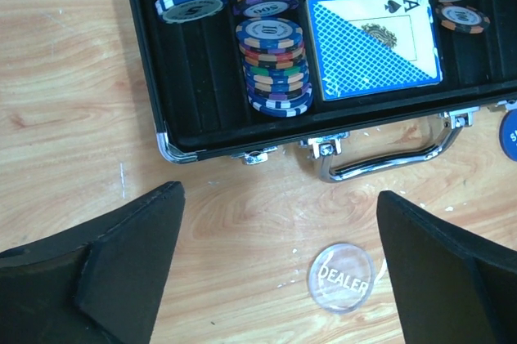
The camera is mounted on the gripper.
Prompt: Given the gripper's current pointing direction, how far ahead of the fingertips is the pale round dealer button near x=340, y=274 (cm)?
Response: 1.6cm

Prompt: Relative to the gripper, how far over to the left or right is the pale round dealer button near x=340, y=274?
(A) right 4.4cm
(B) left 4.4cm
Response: (A) right 4.4cm

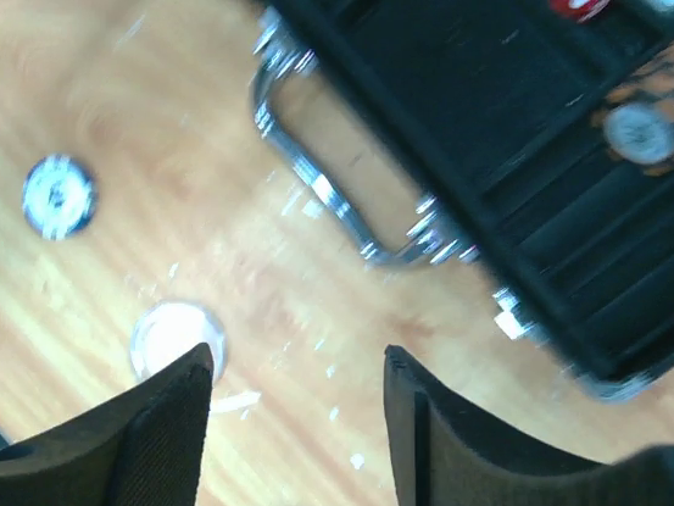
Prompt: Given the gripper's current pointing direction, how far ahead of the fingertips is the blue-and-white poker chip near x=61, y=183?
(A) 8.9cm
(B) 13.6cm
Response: (B) 13.6cm

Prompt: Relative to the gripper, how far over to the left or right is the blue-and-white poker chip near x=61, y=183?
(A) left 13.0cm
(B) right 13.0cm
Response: (A) left 13.0cm

